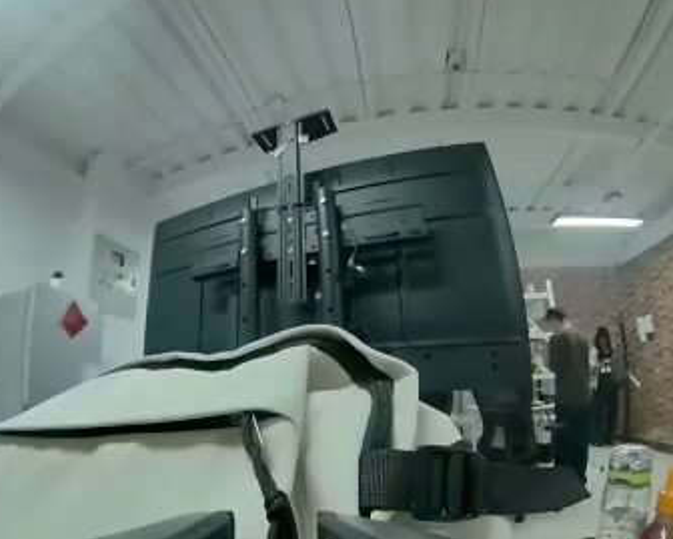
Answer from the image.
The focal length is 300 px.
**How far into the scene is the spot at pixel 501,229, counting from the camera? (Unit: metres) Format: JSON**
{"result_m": 0.803}

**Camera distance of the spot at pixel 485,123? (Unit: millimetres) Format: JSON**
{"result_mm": 2312}

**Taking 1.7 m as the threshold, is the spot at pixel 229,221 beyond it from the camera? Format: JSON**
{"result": false}

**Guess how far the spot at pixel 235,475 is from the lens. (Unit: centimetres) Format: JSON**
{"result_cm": 10.7}

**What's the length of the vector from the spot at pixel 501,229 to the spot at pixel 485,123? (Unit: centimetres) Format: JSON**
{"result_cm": 195.9}

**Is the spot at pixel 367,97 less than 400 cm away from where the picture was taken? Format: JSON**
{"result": true}

